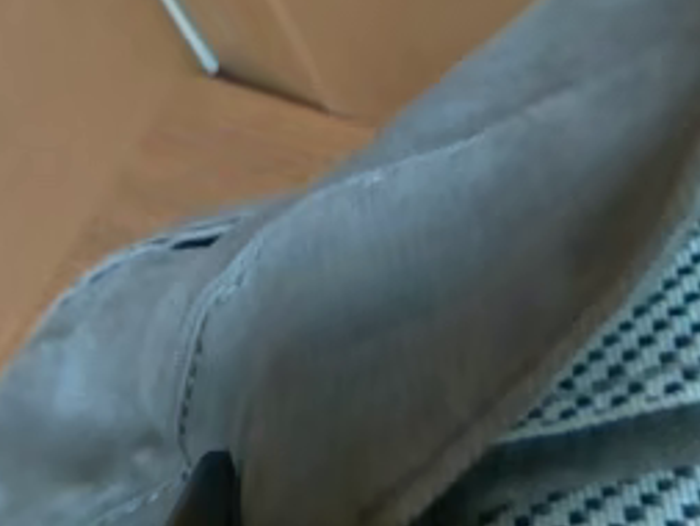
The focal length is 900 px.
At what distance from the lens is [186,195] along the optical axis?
60.5 cm

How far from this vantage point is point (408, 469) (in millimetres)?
75

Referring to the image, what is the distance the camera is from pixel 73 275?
0.601 meters

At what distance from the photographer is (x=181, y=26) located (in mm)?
605

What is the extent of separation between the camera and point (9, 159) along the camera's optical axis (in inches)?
21.18

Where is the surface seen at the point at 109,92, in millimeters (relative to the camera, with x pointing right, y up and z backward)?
(-161, 114, -587)

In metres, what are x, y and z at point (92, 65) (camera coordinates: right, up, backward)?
(-0.166, 0.128, -0.565)

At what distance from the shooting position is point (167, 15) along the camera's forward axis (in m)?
0.605

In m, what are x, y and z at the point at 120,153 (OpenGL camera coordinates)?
(-0.161, 0.077, -0.618)

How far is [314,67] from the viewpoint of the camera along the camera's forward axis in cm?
55.9

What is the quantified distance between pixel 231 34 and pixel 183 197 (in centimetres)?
11.4

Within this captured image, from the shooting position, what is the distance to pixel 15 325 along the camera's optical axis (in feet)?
1.949

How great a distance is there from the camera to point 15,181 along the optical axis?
21.56 inches

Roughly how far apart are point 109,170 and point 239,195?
9.8cm

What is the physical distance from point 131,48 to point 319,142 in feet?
0.464
